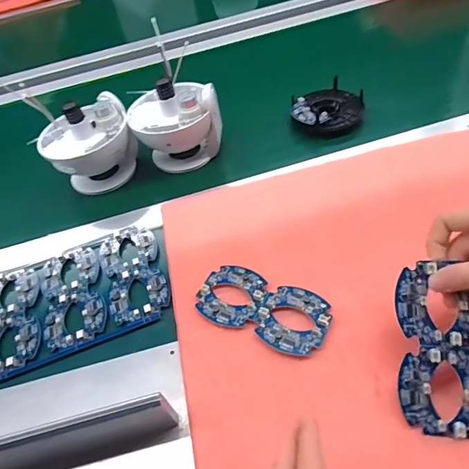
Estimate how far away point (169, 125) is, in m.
0.516
